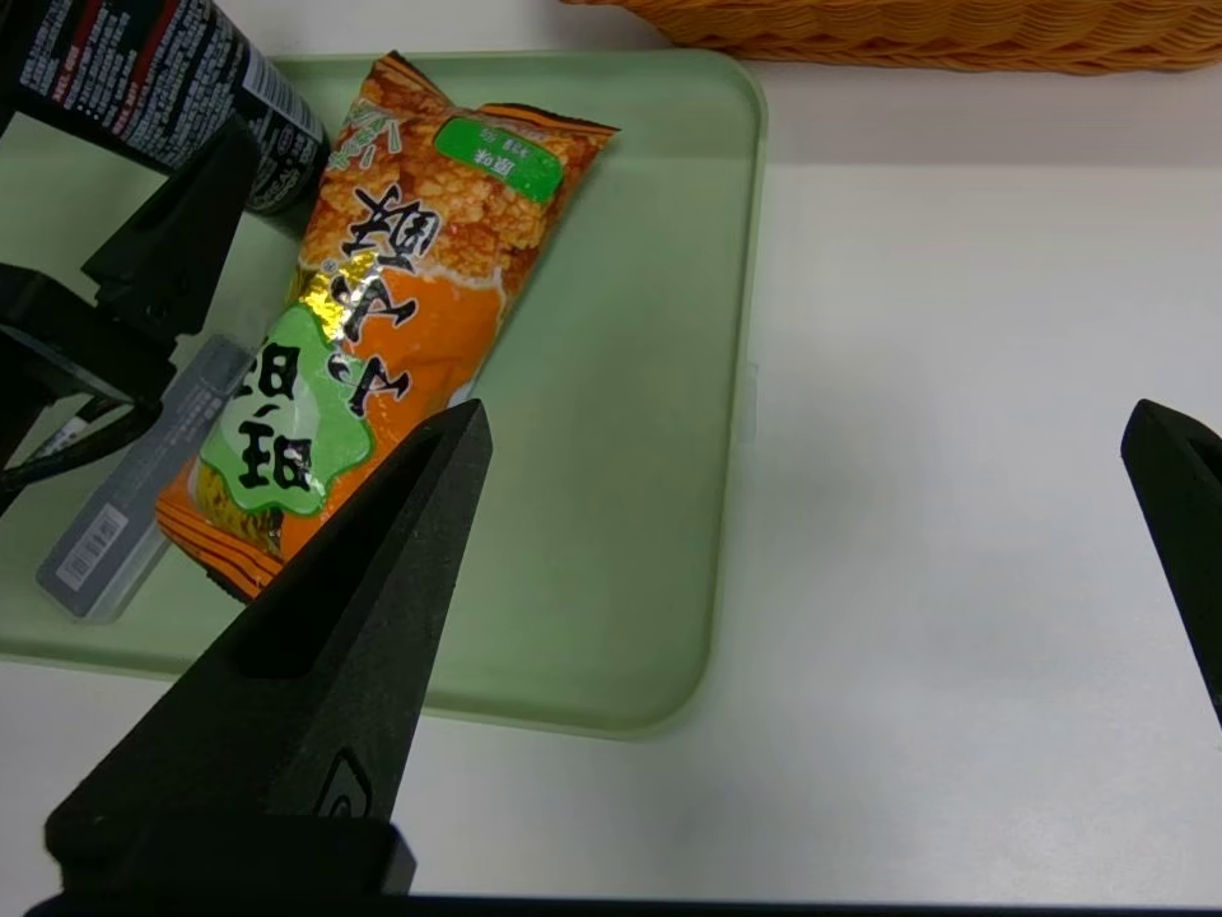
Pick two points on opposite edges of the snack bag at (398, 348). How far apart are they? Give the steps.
Actual size ≈ 6.6 cm
Edges: (298, 292), (471, 389)
Size in pixels = sqrt((471 - 298)^2 + (389 - 292)^2) = 198 px
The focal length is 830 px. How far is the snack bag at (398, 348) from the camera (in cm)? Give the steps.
Depth = focal length * actual size / size in pixels = 830 * 6.6 / 198 = 27.7 cm
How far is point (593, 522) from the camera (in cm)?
31.2
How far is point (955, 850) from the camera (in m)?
0.272
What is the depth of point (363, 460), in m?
0.285
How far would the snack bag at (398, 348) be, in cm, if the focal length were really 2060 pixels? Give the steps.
Depth = focal length * actual size / size in pixels = 2060 * 6.6 / 198 = 68.7 cm
